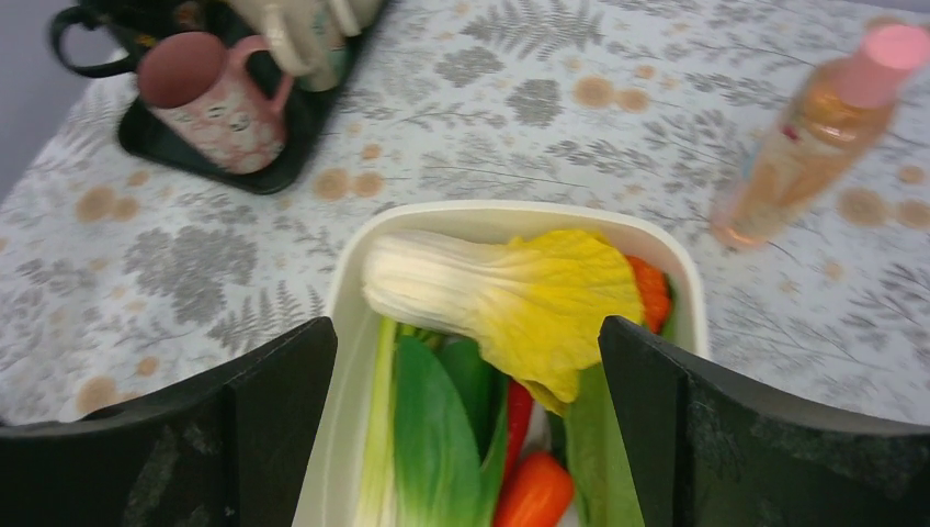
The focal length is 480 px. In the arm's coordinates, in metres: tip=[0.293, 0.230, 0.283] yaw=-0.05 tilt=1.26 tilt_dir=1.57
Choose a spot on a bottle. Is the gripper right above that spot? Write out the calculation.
Bottle: pixel (835, 120)
Going straight down, the gripper lands at: (518, 405)
Offset right in the image ≈ 0.192 m
Offset up in the image ≈ 0.139 m
Image right, in the arm's axes = (cos(yaw), sin(yaw)) = (cos(-0.05), sin(-0.05)) = (0.999, -0.050)
Image up, in the arm's axes = (-sin(yaw), cos(yaw)) = (0.050, 0.999)
Move = offset right * image right + offset up * image up = 0.192 * (0.999, -0.050) + 0.139 * (0.050, 0.999) = (0.199, 0.129) m
Goal = tip + move = (0.293, 0.230) + (0.199, 0.129) = (0.492, 0.359) m
Distance to move = sqrt(0.199^2 + 0.129^2) = 0.237 m
Lined up (within 0.02 m)? 0.237 >= 0.02, so no
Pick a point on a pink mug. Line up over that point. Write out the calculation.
Pink mug: pixel (202, 93)
Going straight down, the gripper lands at: (518, 405)
Offset right in the image ≈ -0.268 m
Offset up in the image ≈ 0.266 m
Image right, in the arm's axes = (cos(yaw), sin(yaw)) = (cos(-0.05), sin(-0.05)) = (0.999, -0.050)
Image up, in the arm's axes = (-sin(yaw), cos(yaw)) = (0.050, 0.999)
Move = offset right * image right + offset up * image up = -0.268 * (0.999, -0.050) + 0.266 * (0.050, 0.999) = (-0.254, 0.279) m
Goal = tip + move = (0.293, 0.230) + (-0.254, 0.279) = (0.039, 0.509) m
Distance to move = sqrt((-0.254)^2 + 0.279^2) = 0.377 m
Lined up already (within 0.02 m)? 0.377 >= 0.02, so no
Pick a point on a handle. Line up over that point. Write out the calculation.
Handle: pixel (253, 44)
Going straight down, the gripper lands at: (518, 405)
Offset right in the image ≈ -0.219 m
Offset up in the image ≈ 0.305 m
Image right, in the arm's axes = (cos(yaw), sin(yaw)) = (cos(-0.05), sin(-0.05)) = (0.999, -0.050)
Image up, in the arm's axes = (-sin(yaw), cos(yaw)) = (0.050, 0.999)
Move = offset right * image right + offset up * image up = -0.219 * (0.999, -0.050) + 0.305 * (0.050, 0.999) = (-0.204, 0.316) m
Goal = tip + move = (0.293, 0.230) + (-0.204, 0.316) = (0.089, 0.546) m
Distance to move = sqrt((-0.204)^2 + 0.316^2) = 0.376 m
Lined up already (within 0.02 m)? 0.376 >= 0.02, so no
